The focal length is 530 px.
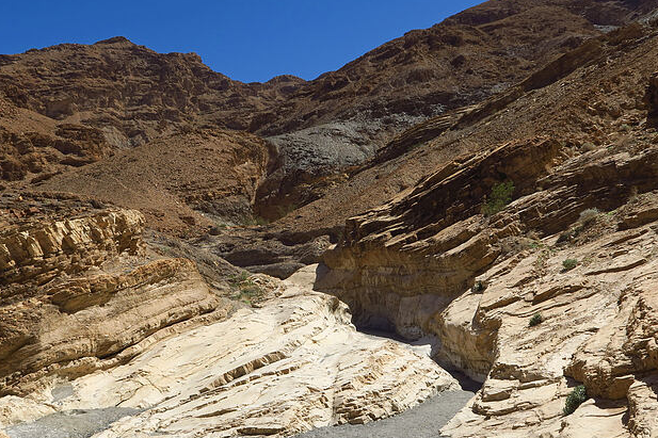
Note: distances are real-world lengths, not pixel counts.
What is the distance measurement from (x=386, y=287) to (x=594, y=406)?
46.9 feet

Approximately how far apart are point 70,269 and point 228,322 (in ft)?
15.7

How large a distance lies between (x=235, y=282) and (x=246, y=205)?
97.6ft

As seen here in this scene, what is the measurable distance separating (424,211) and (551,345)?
12.2 m

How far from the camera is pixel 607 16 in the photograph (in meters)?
83.4

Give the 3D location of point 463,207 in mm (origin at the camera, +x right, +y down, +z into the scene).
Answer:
(5190, -441, 21199)

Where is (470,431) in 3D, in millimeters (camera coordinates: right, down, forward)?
(2495, 3759, 9513)

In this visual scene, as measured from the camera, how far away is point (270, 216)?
160 ft

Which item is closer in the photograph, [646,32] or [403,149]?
[646,32]

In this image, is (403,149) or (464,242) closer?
(464,242)

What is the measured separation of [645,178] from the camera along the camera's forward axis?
624 inches

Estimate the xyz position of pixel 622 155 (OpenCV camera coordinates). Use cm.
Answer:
(895, -194, 1707)

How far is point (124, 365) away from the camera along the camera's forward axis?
1338cm

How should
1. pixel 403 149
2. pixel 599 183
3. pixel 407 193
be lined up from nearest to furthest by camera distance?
1. pixel 599 183
2. pixel 407 193
3. pixel 403 149

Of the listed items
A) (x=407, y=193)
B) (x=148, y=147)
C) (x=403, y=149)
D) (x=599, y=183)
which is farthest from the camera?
(x=148, y=147)

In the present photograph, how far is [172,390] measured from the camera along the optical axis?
41.9 feet

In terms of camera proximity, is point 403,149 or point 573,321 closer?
point 573,321

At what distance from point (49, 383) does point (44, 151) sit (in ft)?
156

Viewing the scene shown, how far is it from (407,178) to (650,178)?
2015cm

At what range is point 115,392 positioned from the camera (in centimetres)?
1231

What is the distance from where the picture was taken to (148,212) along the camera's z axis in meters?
39.5

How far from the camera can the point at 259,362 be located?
13.6 metres

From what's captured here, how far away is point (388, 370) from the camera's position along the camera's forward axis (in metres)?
13.6
